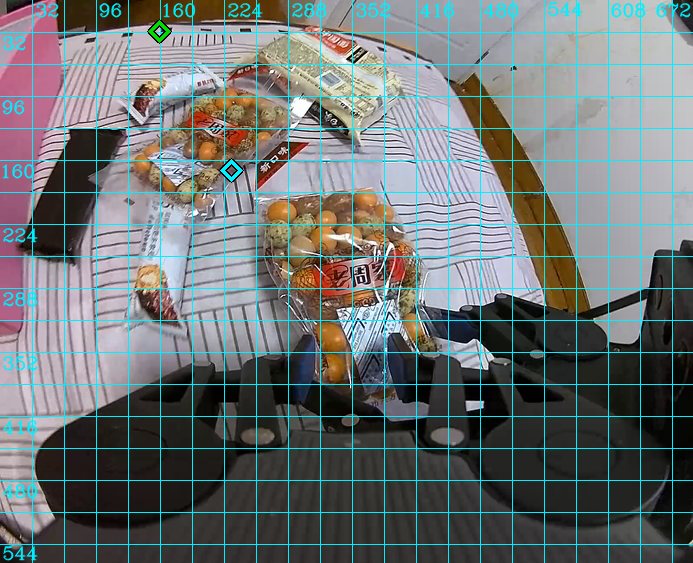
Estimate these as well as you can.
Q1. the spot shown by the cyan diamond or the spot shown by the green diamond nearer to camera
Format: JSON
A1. {"result": "spot shown by the cyan diamond"}

